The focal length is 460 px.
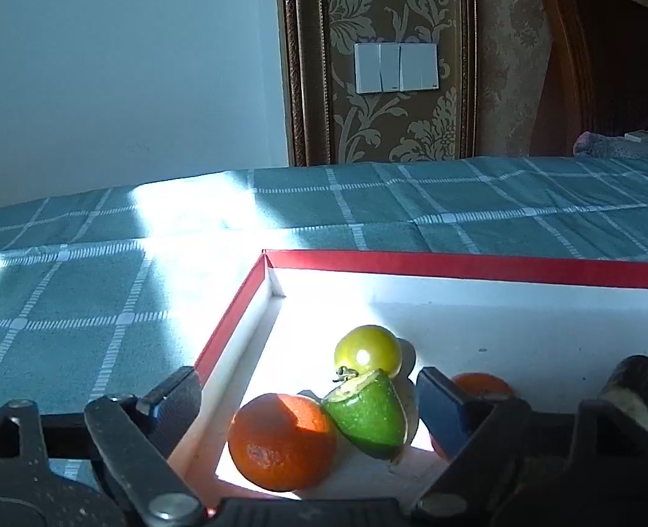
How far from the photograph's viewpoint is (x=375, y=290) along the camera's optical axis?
300 millimetres

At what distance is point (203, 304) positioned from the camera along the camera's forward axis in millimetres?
314

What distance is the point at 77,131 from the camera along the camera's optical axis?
66.9cm

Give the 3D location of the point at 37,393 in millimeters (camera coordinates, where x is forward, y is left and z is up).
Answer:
(230, 172, -79)

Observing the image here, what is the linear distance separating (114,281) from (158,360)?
0.118m

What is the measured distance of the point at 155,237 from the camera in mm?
406

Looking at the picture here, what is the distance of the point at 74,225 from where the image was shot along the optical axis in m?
0.440

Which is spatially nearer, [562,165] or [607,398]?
[607,398]

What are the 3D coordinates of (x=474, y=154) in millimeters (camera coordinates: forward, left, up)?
(932, -324, 235)

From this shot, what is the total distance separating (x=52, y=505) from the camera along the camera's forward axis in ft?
0.171

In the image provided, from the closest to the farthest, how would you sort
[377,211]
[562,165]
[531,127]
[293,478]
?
[293,478] < [377,211] < [562,165] < [531,127]

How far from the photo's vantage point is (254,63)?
0.712m

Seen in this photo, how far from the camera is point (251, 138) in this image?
0.768 meters

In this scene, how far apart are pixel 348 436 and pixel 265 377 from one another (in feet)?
0.238

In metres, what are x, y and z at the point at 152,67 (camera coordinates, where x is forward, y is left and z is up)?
(0.666, 0.280, 0.322)

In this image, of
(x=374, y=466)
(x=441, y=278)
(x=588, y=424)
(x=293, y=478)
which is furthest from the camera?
(x=441, y=278)

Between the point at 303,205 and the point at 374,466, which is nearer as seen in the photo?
the point at 374,466

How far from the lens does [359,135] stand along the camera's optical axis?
80.0 centimetres

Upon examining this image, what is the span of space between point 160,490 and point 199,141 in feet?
2.465

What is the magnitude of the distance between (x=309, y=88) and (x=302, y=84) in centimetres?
1.5

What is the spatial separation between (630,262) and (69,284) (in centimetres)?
42.9

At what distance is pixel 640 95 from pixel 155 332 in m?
1.355

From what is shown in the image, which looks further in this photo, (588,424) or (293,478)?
(293,478)
